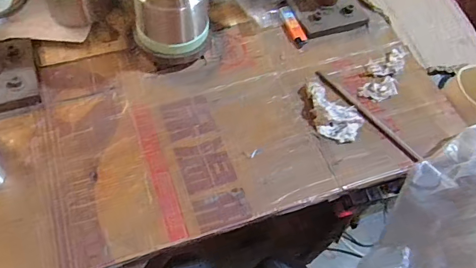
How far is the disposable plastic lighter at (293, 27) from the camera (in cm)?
66.4
